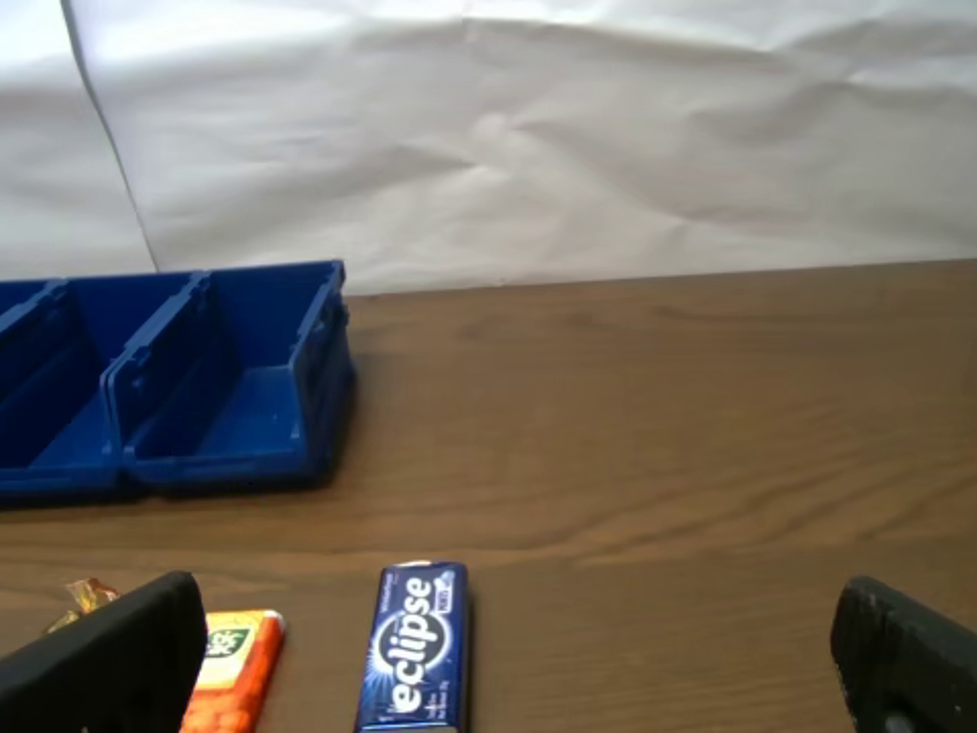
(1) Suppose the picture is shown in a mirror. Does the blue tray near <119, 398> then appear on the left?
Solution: no
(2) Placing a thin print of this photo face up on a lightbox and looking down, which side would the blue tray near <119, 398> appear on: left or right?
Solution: left
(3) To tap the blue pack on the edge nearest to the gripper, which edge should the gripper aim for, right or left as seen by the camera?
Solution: right
